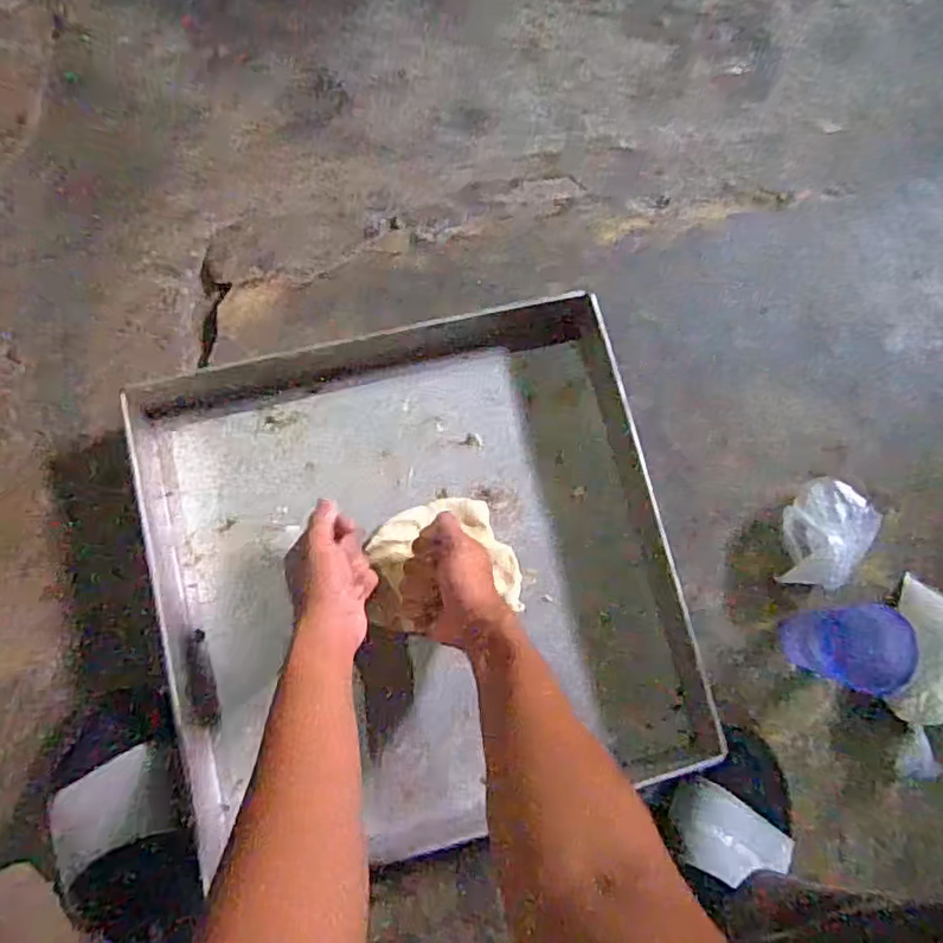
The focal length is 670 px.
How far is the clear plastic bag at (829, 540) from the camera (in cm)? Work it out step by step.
Opposite edges: (829, 477), (829, 591)
Actual span ≈ 11.0 cm
Apparent span = 591 - 477 = 114 px
Depth = focal length * actual span / apparent span = 670 * 11.0 / 114 = 64.6 cm
